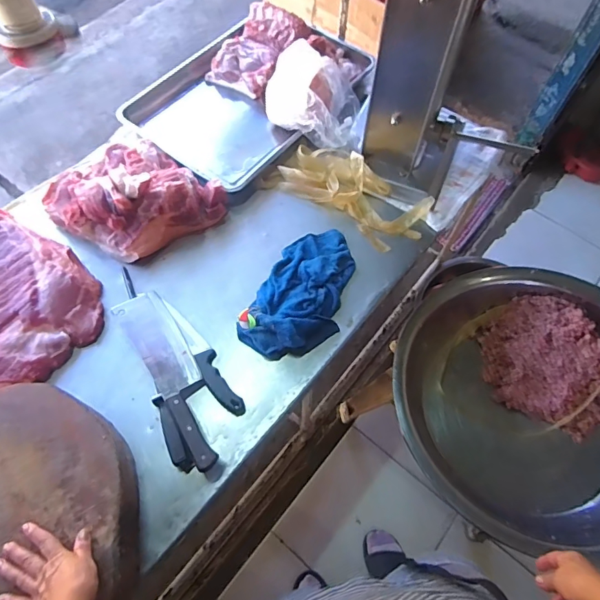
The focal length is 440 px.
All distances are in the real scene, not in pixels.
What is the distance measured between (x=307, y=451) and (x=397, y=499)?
0.303m

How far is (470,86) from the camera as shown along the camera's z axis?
6.692 ft

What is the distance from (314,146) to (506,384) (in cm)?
71.9

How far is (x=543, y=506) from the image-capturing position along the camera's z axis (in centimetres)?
93.2

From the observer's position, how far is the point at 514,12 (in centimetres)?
229.6

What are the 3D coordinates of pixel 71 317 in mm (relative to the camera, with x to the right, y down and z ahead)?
(-430, 33, 835)

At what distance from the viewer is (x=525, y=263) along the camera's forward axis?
1775 millimetres

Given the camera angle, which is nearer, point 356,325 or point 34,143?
point 356,325

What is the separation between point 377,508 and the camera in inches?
52.12

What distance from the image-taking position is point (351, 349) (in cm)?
155.8

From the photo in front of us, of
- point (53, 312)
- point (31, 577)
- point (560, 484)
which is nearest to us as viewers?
point (31, 577)

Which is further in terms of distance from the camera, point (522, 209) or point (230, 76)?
point (522, 209)

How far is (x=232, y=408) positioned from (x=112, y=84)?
208.7cm

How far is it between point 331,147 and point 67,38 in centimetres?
56.5

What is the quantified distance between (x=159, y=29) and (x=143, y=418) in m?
2.379

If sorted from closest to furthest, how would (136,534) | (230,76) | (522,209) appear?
(136,534) → (230,76) → (522,209)

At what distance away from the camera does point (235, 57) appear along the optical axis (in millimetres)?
1129

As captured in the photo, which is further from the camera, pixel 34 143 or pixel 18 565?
pixel 34 143

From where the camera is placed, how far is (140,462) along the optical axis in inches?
29.66

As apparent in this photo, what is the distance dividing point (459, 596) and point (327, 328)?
52.5 cm

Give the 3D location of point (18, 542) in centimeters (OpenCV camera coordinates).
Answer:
(-38.2, 32.9, 60.1)

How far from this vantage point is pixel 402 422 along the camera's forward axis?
2.933 feet

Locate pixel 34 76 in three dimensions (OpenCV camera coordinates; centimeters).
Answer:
(-127.3, -107.1, 212.9)
